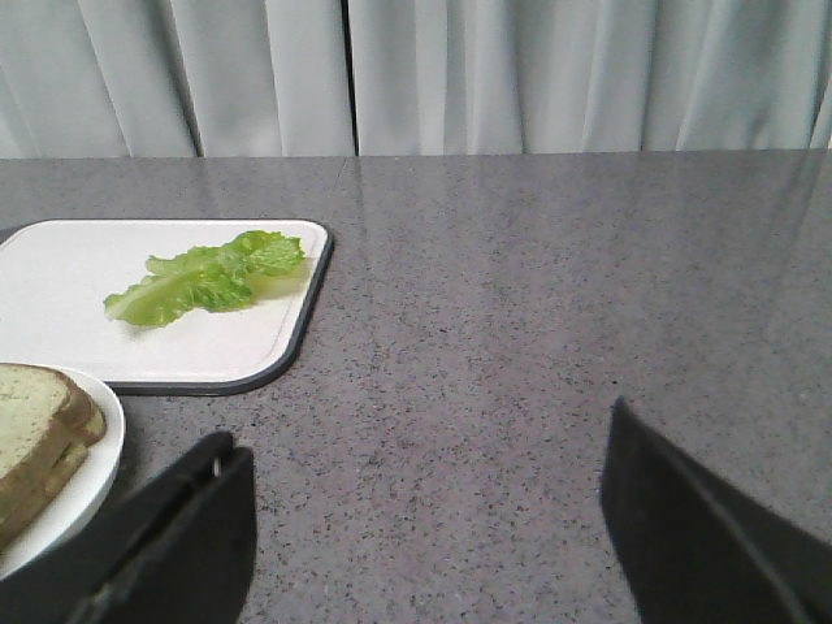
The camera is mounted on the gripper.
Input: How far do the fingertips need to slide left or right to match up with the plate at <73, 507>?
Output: 7.1in left
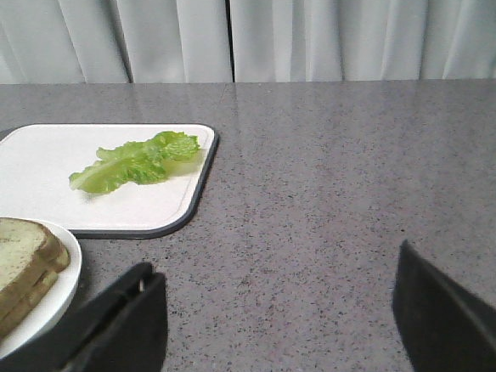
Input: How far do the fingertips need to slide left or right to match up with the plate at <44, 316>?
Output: 7.1in left
